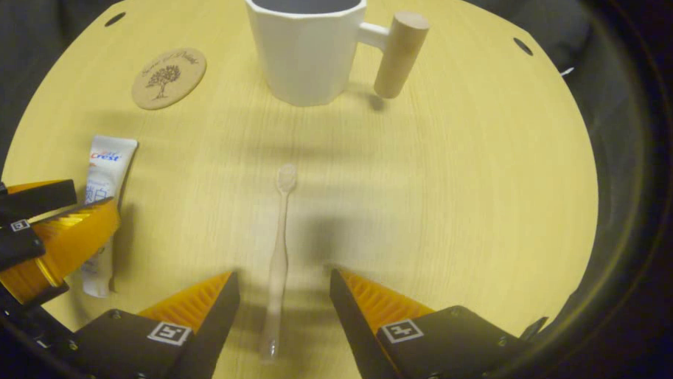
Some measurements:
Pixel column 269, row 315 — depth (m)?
I'd estimate 0.150 metres.
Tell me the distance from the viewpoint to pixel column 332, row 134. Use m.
It's roughly 0.189 metres from the lens.
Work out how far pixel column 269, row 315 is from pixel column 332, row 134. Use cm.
Roughly 16.9 centimetres.
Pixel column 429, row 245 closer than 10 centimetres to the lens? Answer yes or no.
No
